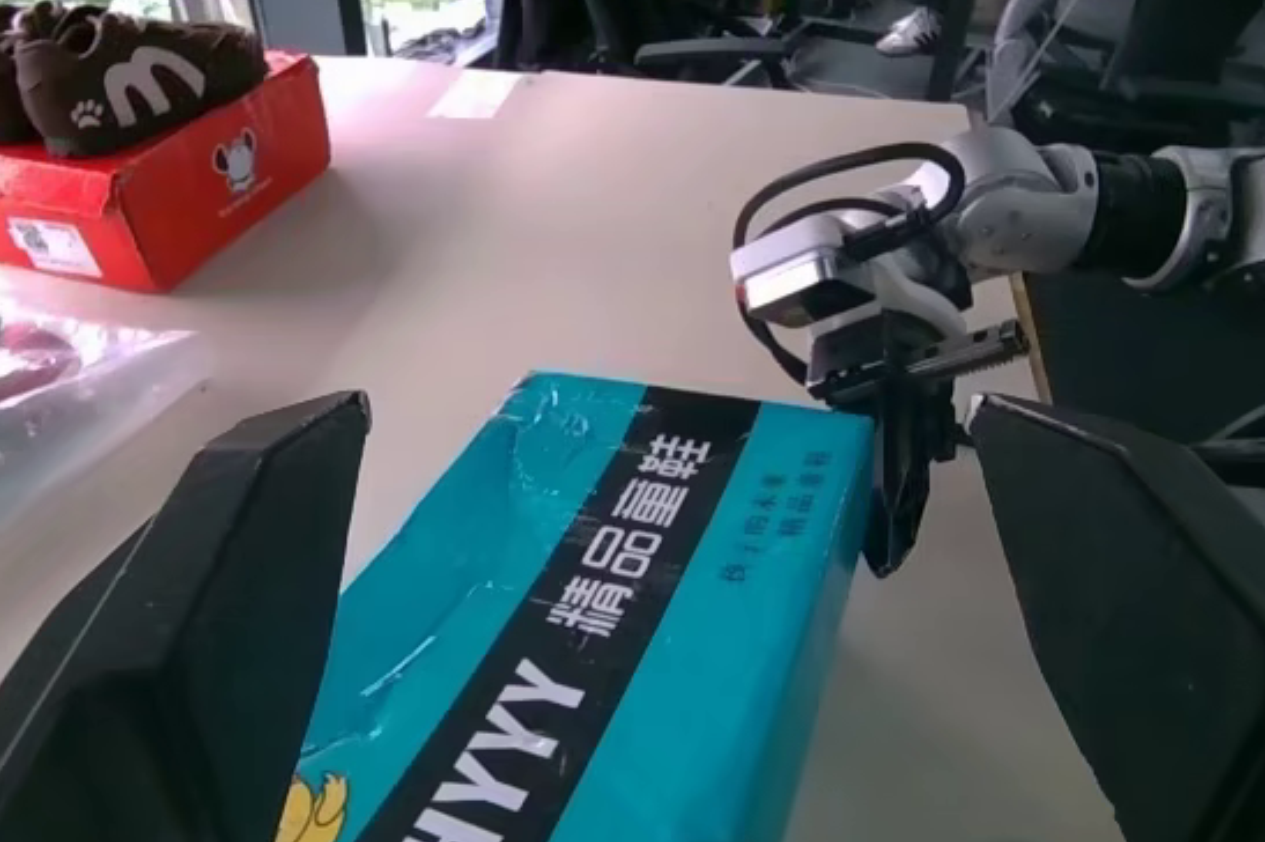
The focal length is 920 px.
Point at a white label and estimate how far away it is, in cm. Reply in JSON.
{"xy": [54, 248], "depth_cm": 48.9}
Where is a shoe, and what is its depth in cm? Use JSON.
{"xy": [112, 82], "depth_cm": 46.4}
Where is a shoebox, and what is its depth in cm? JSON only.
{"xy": [137, 216], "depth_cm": 48.0}
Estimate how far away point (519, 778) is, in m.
0.201
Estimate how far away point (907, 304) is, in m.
0.341
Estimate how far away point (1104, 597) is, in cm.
7.7
